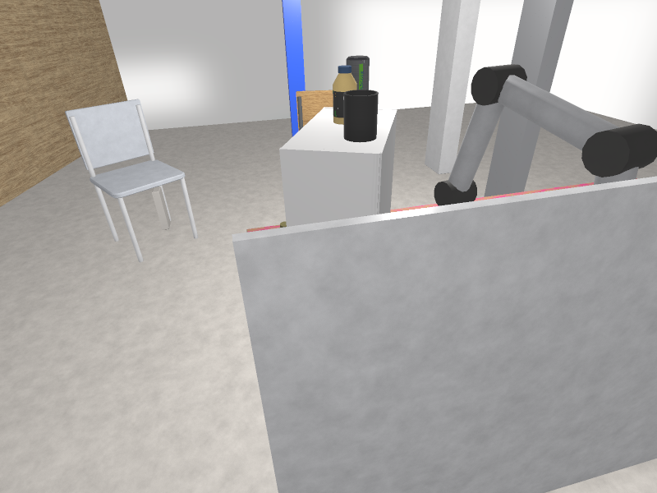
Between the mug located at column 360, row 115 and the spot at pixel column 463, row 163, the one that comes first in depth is the mug located at column 360, row 115.
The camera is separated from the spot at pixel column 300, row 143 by 30.5 in.
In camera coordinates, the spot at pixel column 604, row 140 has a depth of 28.5 in.
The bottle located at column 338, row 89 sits 33.6 in from the camera.
